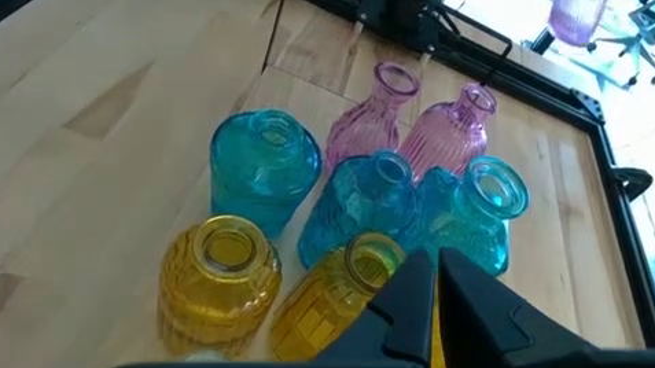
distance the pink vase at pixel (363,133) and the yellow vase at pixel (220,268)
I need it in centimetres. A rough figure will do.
18 cm

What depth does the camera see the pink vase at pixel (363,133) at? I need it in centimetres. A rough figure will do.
36 cm

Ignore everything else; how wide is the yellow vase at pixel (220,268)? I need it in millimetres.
57 mm

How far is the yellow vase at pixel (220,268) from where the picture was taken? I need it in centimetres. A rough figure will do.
21 cm

